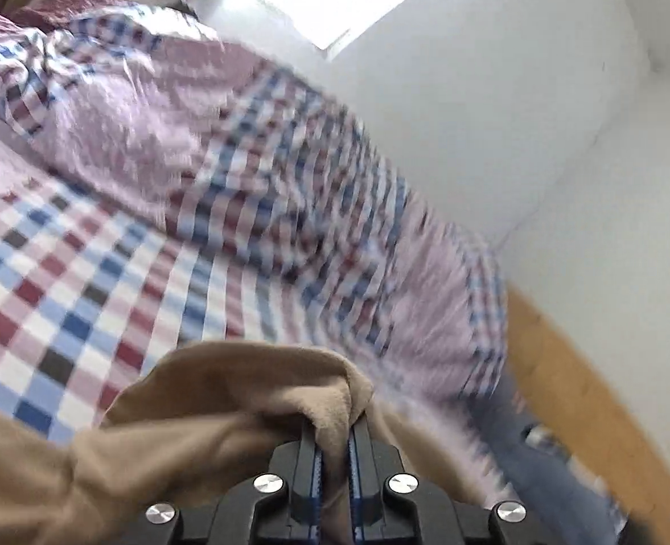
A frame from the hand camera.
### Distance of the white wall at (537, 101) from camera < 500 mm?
no

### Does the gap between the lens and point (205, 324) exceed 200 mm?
yes

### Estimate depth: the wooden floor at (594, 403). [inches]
~33.7 in

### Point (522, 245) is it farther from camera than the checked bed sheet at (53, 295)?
yes

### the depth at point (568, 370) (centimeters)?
~99.1 cm

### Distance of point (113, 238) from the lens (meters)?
~0.334 m

